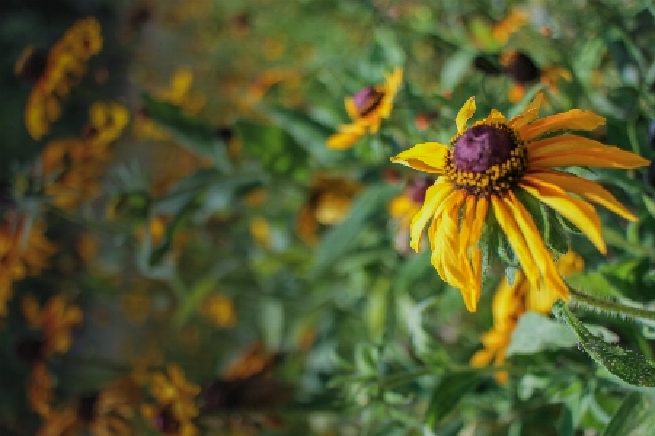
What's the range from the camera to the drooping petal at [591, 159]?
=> around 236 millimetres
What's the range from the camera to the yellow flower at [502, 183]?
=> around 245 millimetres
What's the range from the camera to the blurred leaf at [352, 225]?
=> around 402 millimetres
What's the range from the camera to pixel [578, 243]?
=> around 324 millimetres
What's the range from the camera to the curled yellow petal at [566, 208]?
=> around 226 millimetres
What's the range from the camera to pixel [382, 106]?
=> around 325 millimetres
